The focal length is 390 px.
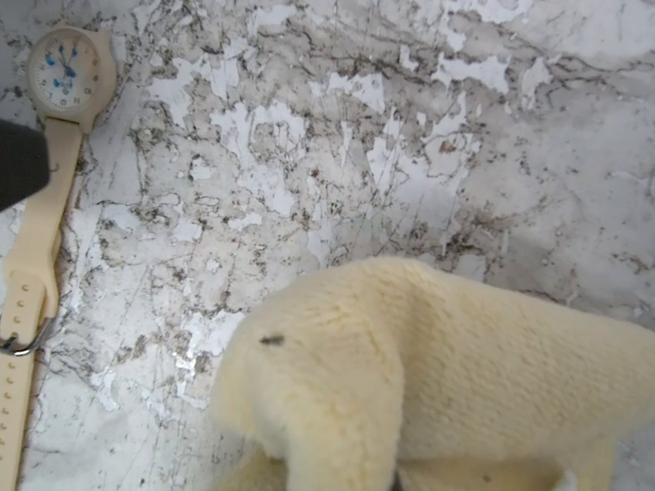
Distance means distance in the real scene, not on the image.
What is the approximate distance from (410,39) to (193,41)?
0.08 meters

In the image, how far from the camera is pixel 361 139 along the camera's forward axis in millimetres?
141

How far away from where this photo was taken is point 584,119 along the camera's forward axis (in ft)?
0.45

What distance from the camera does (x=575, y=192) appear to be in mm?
137

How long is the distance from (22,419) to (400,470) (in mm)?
148

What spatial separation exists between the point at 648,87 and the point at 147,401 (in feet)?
0.68

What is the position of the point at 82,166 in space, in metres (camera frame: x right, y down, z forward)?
(-0.094, -0.028, 0.149)

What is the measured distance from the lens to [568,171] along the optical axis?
0.14 meters

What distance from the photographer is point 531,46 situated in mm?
137

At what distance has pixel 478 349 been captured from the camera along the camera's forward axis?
93 mm

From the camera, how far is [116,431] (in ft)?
0.49

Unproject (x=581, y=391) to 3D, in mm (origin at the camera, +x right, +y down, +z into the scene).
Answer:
(61, 33, 96)

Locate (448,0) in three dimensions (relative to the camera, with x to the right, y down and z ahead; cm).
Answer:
(4.4, -8.3, 13.9)

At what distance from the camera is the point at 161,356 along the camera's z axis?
0.484 ft

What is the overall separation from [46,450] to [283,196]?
0.13 metres

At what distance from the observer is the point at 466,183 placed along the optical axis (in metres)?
0.14

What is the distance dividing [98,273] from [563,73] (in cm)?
18.3
